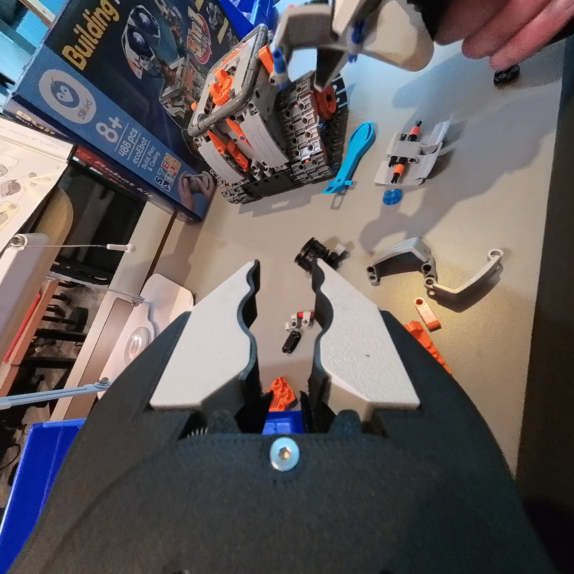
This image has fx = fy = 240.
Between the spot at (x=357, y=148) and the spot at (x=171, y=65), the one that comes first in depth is the spot at (x=357, y=148).
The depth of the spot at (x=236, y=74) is 216 mm.
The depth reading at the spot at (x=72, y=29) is 248 mm.
